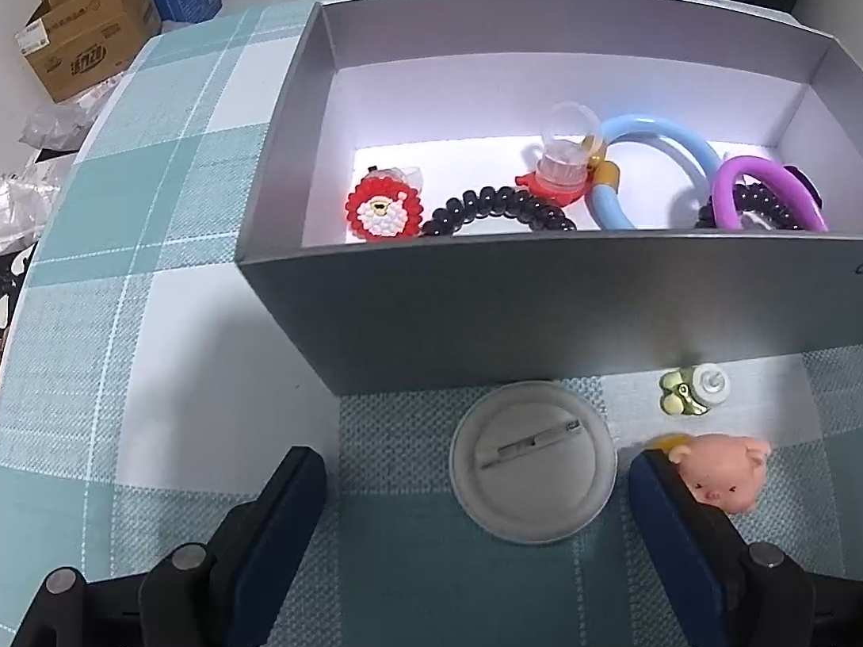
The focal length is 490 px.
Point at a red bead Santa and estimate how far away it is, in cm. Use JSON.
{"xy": [383, 209], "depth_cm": 13.7}
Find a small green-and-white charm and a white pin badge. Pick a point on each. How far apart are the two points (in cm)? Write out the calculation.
Small green-and-white charm: at (694, 389), depth ≈ 11.7 cm
White pin badge: at (533, 462), depth ≈ 11.7 cm
Difference in the image plane ≈ 4.6 cm
Depth difference = 11.7 - 11.7 = 0.0 cm
Total distance = sqrt(difference in the image plane^2 + depth difference^2) = sqrt(4.6^2 + 0.0^2) = 4.6 cm
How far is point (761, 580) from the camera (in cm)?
6.3
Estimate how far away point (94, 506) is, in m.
0.108
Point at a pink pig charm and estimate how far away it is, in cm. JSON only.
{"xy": [726, 473], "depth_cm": 9.6}
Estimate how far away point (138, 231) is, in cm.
15.1
